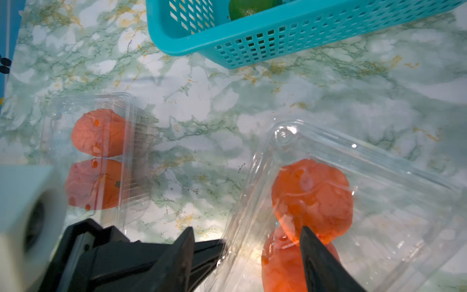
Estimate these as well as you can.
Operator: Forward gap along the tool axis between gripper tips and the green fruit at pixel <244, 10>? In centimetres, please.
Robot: 16.8 cm in the pointing direction.
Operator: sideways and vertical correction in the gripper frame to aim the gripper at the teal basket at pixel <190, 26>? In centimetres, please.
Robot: Move the gripper 6.1 cm left and 11.5 cm up.
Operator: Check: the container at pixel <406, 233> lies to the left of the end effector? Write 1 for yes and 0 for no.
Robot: 0
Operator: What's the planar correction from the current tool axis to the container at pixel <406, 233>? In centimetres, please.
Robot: The alignment correction needed for the container at pixel <406, 233> in the gripper's own frame is 18.0 cm right and 7.7 cm down.
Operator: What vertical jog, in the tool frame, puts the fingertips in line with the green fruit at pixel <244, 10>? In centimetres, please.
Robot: The TCP, moving up or down in the gripper's own frame to center on the green fruit at pixel <244, 10>, needs to go 13.1 cm up.
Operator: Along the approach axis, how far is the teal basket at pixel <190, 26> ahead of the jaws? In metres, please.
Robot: Close to 0.158 m.
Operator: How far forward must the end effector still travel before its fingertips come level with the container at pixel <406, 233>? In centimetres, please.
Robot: Roughly 5.8 cm.
